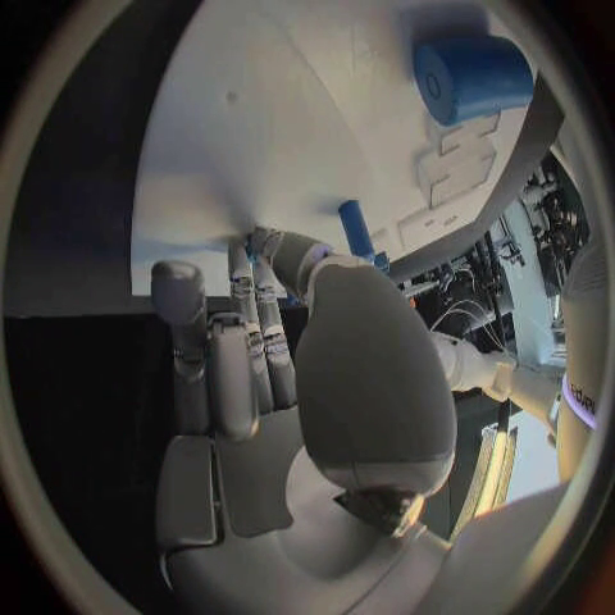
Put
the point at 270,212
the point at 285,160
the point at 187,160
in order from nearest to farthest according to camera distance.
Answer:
the point at 187,160, the point at 285,160, the point at 270,212

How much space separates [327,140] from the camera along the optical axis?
0.254 ft

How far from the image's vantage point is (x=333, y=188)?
112mm

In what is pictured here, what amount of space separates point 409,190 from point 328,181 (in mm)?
86

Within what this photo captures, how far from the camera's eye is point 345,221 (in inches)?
4.44

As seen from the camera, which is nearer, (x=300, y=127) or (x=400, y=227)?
(x=300, y=127)

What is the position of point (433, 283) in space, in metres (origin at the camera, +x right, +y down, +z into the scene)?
(1.214, -0.171, 1.316)

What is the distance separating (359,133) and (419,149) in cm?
5.5

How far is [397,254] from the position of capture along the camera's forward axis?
28.1 centimetres

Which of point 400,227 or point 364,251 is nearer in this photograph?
point 364,251

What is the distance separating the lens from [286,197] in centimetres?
10.9

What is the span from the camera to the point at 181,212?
0.084 m

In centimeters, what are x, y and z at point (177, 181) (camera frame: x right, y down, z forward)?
(-6.5, -5.2, 6.6)

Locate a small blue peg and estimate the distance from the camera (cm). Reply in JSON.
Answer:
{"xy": [355, 229], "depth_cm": 10.8}

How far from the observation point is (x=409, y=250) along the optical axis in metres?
0.281

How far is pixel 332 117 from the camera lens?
6.6cm

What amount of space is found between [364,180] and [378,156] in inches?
0.76
